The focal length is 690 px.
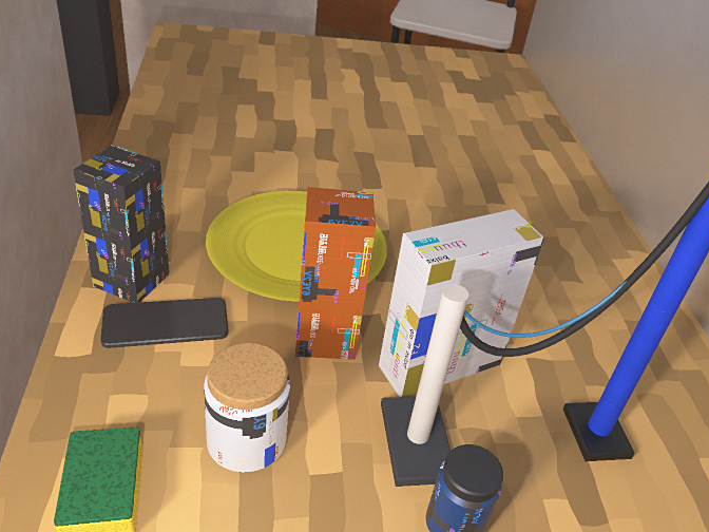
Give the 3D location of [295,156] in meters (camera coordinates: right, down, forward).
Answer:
(-0.104, -0.195, 1.249)

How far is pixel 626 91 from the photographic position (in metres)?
1.242

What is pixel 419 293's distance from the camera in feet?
2.438

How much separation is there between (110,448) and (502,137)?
980 mm

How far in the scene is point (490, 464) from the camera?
26.04 inches

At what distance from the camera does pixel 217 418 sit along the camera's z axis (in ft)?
2.276

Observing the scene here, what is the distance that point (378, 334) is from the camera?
3.033 feet

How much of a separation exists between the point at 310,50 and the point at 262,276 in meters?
0.822

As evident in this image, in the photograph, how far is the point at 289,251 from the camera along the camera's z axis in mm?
1033

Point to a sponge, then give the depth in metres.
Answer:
(100,481), 0.680 metres

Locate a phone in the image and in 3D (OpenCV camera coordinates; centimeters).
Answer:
(164,322), at (-23.9, 7.1, 89.1)

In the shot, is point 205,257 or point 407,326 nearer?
point 407,326

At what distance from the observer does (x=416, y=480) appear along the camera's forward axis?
0.743 metres

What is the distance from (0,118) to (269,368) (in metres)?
0.888

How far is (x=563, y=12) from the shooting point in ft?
4.991

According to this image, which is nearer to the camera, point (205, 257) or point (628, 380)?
point (628, 380)

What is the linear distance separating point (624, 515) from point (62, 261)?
4.655 ft

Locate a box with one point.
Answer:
[333,271]

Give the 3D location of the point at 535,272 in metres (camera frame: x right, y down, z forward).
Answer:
(0.281, 0.011, 1.063)
